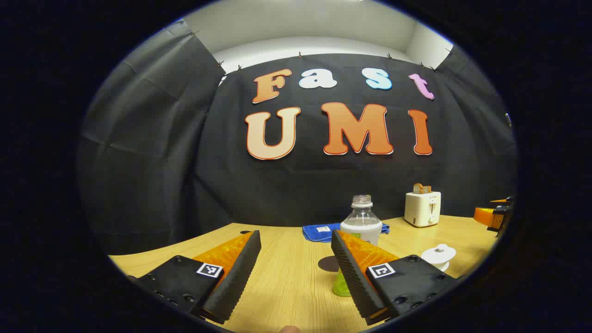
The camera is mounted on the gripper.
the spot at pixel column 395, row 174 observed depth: 70.5 cm
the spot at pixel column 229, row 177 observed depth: 88.6 cm
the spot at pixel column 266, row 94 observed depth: 94.6 cm
